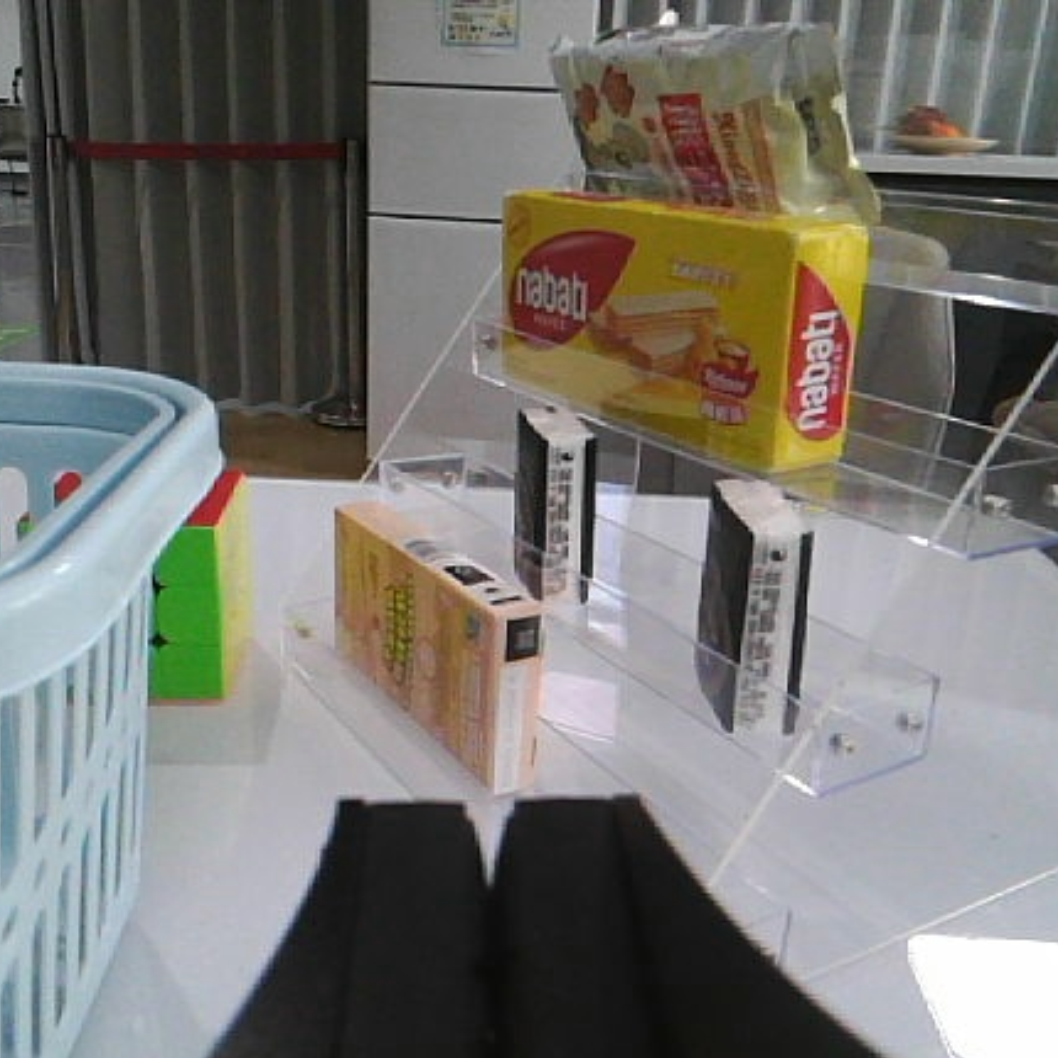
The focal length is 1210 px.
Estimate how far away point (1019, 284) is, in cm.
45.6
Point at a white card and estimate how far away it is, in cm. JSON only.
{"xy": [1017, 1005], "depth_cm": 40.6}
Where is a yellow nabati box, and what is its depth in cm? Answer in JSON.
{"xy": [682, 321], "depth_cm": 49.0}
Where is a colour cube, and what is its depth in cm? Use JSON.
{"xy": [200, 591], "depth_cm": 56.1}
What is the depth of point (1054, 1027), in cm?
39.6
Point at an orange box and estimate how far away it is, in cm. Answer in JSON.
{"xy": [439, 638], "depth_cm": 51.9}
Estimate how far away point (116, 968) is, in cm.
40.6
